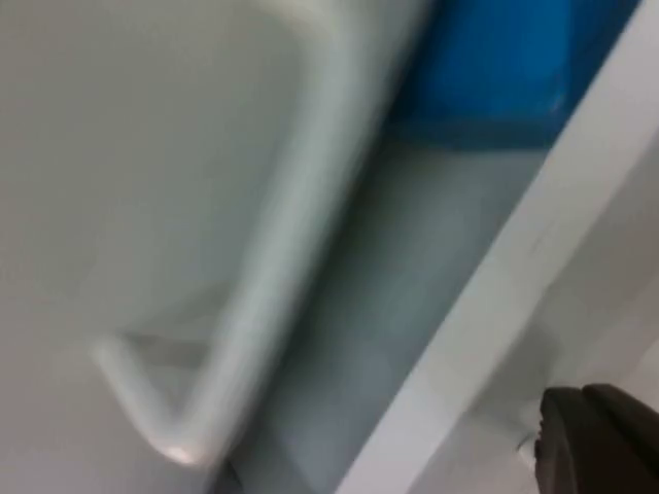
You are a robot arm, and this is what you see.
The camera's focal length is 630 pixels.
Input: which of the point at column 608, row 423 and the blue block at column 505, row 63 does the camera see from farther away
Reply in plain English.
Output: I'd go with the blue block at column 505, row 63.
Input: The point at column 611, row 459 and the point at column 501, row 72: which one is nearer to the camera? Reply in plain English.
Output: The point at column 611, row 459 sits closer.
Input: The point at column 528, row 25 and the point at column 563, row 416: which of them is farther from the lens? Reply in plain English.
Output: It's the point at column 528, row 25.
